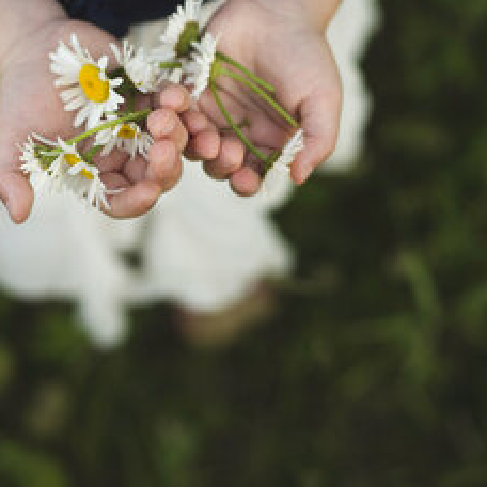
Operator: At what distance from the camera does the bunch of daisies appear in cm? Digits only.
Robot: 46.3
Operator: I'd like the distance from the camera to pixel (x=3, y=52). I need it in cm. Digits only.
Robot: 49.2
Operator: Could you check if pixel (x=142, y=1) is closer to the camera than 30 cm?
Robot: no
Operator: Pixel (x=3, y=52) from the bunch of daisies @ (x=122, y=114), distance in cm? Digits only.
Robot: 6.4
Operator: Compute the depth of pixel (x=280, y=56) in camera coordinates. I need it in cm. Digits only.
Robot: 47.2
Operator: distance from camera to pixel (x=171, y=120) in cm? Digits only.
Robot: 43.1
